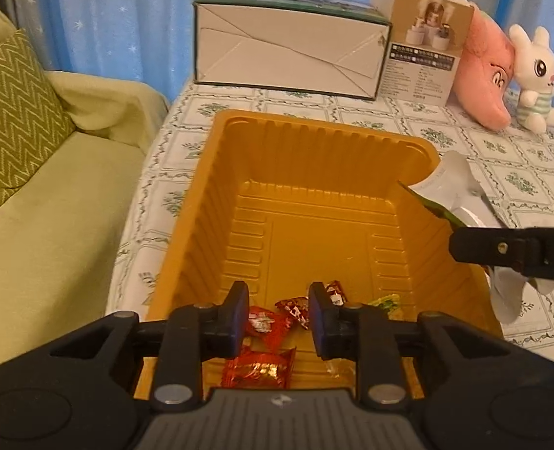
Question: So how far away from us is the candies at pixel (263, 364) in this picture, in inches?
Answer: About 8.6 in.

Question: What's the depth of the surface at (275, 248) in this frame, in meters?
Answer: About 0.309 m.

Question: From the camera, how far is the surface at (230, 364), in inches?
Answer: About 8.6 in.

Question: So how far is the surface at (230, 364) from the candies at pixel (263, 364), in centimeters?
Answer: About 2.1 cm.

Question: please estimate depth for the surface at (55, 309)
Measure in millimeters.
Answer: About 600 mm.

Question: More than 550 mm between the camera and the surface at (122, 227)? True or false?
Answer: True.

